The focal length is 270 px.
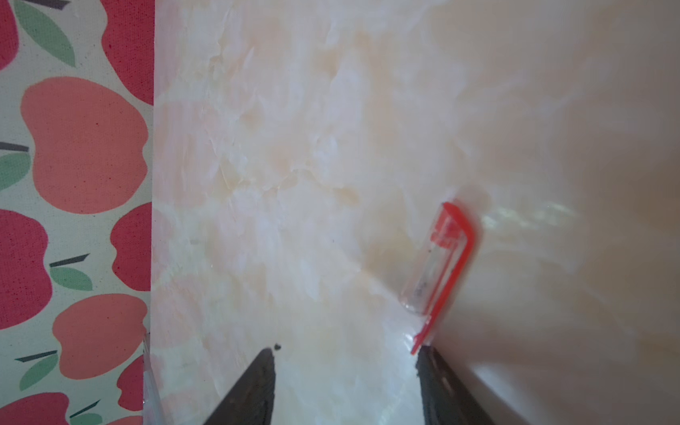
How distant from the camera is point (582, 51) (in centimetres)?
6.2

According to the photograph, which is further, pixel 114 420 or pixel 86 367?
pixel 114 420

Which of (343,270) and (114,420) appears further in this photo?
(114,420)

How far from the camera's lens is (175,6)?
0.28 m

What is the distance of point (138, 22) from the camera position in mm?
388

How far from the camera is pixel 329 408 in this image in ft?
0.46

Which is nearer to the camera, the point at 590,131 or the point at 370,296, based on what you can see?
the point at 590,131

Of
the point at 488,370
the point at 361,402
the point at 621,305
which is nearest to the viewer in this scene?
the point at 621,305

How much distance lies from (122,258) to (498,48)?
61.7cm

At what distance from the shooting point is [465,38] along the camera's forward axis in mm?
80

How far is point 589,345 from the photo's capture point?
0.214ft

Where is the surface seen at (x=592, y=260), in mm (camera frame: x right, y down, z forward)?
(61, 11, 63)

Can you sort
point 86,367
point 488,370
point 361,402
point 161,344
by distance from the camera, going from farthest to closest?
point 86,367 > point 161,344 > point 361,402 > point 488,370

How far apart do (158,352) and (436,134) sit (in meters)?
0.56

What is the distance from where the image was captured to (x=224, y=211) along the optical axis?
0.736ft

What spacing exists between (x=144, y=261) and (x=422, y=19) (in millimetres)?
605

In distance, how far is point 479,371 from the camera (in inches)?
3.33

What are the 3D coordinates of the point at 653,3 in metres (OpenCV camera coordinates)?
(0.065, -0.041, 0.053)

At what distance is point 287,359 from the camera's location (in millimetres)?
168

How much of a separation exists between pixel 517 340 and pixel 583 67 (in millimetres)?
68

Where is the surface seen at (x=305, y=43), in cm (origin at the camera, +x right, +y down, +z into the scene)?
(-1.7, -8.0, 13.5)

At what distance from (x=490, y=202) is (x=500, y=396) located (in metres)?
0.06

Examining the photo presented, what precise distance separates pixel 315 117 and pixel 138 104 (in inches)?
16.97
